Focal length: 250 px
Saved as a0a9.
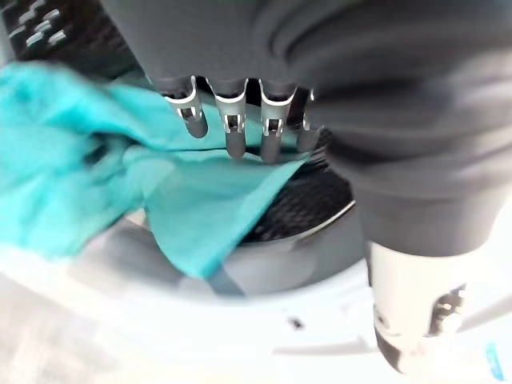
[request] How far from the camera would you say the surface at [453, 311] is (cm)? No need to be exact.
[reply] 7 cm
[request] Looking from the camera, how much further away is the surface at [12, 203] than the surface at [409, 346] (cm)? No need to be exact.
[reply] 8 cm
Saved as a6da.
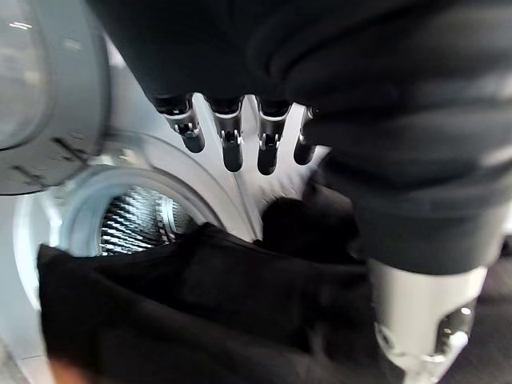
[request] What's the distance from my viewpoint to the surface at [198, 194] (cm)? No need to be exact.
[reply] 35 cm
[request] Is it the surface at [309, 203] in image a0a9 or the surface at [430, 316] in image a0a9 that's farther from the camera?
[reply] The surface at [309, 203] in image a0a9
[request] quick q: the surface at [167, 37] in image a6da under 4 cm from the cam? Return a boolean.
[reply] False
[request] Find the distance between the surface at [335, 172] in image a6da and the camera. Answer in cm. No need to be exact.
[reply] 7 cm
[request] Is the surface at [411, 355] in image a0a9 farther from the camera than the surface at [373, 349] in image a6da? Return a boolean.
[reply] False
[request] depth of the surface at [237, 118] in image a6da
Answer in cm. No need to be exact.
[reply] 15 cm
